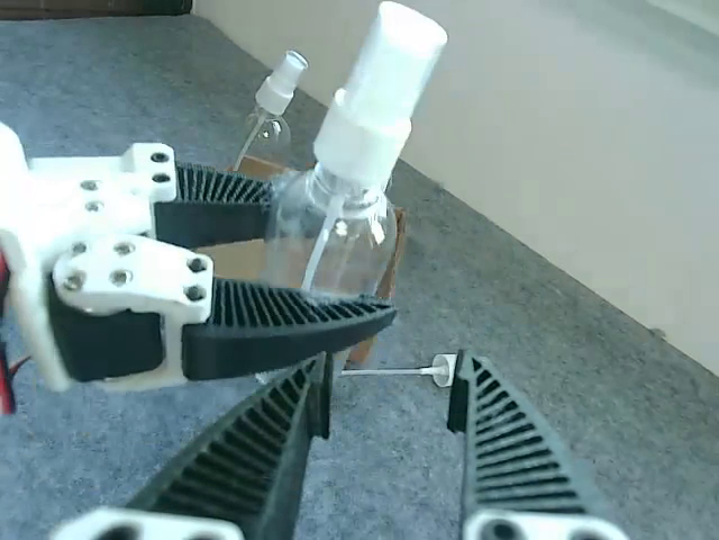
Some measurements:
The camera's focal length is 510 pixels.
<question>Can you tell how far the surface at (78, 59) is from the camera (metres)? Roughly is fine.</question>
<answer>About 0.54 m.</answer>
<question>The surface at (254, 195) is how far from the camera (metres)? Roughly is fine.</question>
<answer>About 0.18 m from the camera.</answer>
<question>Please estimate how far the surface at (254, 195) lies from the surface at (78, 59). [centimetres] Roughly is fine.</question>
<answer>Approximately 50 cm.</answer>
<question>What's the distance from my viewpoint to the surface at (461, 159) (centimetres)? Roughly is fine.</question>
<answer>Estimated at 55 cm.</answer>
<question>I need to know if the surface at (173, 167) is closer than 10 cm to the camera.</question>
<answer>No.</answer>
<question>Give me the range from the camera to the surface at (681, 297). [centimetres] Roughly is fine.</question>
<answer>The camera is 46 cm from the surface at (681, 297).</answer>
